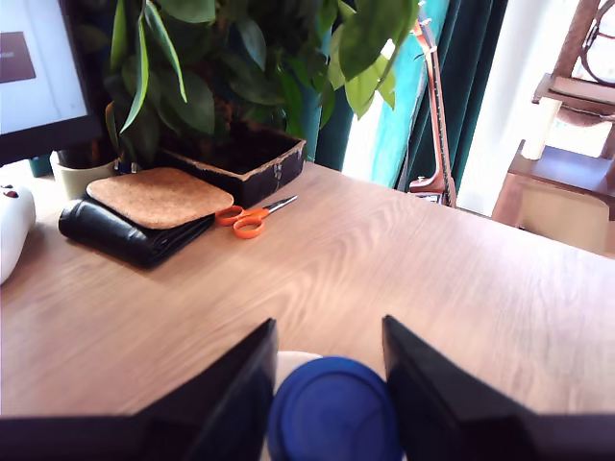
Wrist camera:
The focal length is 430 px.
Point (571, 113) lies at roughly 1520 millimetres from the camera.
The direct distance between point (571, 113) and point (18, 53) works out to 1689 millimetres.
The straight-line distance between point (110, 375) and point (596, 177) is 1503 millimetres.
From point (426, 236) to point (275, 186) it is 168 millimetres.
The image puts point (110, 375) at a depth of 271 millimetres.
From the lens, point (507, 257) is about 412 millimetres away.
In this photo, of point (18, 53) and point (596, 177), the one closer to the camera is point (18, 53).
